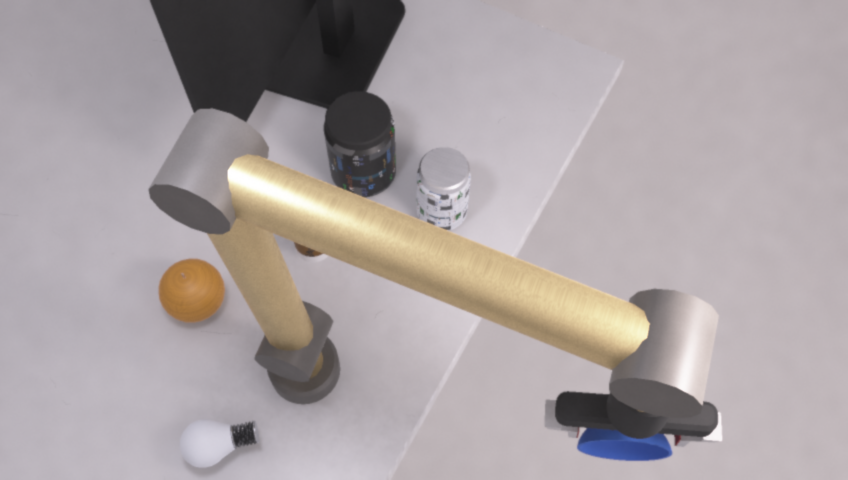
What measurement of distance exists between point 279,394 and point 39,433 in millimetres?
267

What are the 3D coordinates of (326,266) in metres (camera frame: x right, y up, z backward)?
(-0.120, -0.033, -1.006)

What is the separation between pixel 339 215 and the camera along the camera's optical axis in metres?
0.552

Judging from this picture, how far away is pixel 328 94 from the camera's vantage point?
1.119 metres

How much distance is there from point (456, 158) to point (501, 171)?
13.1 centimetres

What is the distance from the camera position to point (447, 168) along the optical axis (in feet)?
3.129

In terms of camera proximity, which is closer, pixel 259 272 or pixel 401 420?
pixel 259 272

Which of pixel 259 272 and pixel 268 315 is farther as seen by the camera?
pixel 268 315

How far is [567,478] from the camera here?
171.5 cm

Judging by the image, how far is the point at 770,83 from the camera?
7.273 ft

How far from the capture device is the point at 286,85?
1.126 metres

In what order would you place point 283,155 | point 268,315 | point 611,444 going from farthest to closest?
point 283,155 > point 611,444 > point 268,315

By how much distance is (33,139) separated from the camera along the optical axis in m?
1.091

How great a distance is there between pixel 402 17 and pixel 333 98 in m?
0.176

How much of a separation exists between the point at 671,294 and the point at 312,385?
0.473 metres

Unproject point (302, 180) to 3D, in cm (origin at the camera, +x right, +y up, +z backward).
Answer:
(-8.4, 4.1, -56.4)

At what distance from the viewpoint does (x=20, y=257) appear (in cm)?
100.8
